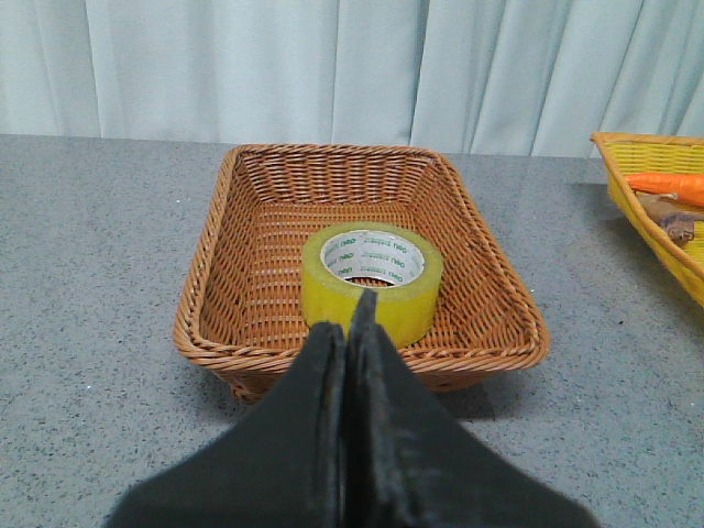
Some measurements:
Check the photo: how much farther is pixel [234, 191] than pixel [172, 305]?
(A) 5.7 in (B) 3.2 in
-> B
What distance separates pixel [520, 103] from the camera?
(A) 60.9 in (B) 30.8 in (C) 120.2 in
-> B
Not the pixel distance, the real one: how far is pixel [234, 191] from pixel [172, 305]?
(A) 5.3 in (B) 24.7 in (C) 11.5 in (D) 53.2 in
-> A
From where the camera sits, does pixel [51, 262] lie nearer than pixel [175, 20]?
(A) Yes (B) No
-> A
please estimate depth for pixel [405, 183]
(A) 80.3 in (B) 44.0 in (C) 13.2 in (D) 24.1 in
-> D
